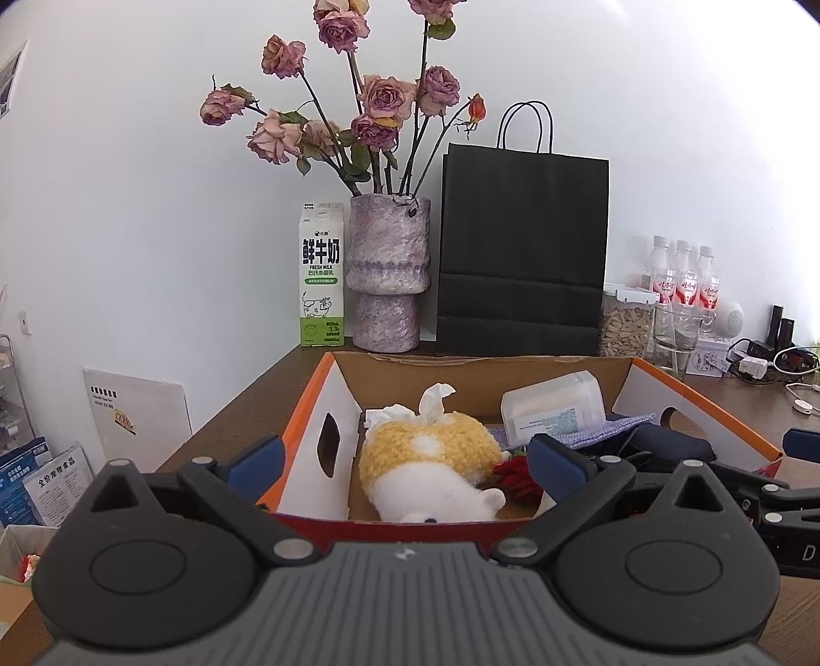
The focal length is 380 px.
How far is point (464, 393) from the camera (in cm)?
36.8
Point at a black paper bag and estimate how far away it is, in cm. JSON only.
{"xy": [522, 218], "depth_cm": 52.8}
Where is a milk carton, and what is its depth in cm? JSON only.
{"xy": [323, 221], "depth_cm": 56.8}
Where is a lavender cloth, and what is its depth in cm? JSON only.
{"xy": [585, 438], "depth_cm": 22.1}
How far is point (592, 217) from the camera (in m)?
0.500
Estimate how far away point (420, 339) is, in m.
0.652
